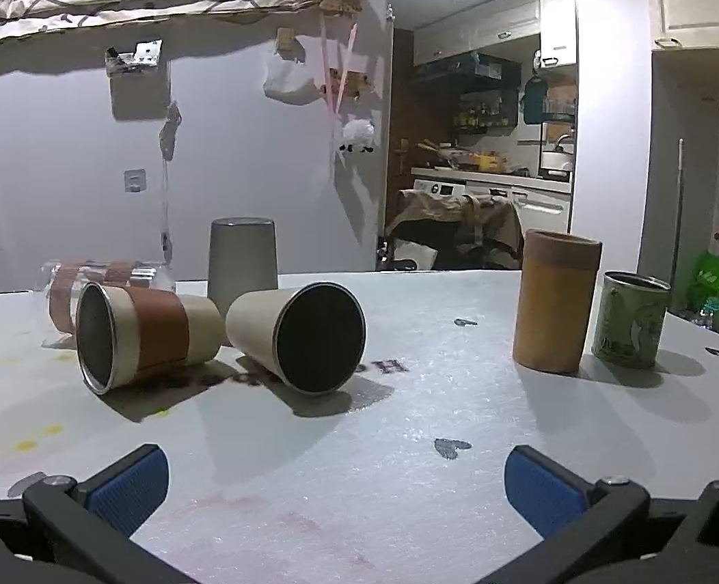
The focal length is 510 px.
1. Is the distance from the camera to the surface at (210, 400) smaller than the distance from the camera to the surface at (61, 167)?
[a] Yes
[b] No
a
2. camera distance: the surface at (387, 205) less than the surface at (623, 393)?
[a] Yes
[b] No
b
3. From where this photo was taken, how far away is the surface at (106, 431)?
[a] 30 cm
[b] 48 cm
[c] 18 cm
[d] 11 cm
a
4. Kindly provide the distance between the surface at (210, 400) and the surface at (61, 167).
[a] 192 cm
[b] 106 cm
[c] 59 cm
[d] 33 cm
b
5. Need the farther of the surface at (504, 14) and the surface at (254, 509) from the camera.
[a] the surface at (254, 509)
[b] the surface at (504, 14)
b
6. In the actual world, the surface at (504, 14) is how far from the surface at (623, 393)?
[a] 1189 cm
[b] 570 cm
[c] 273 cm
c
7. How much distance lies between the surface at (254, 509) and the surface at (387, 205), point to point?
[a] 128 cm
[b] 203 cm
a
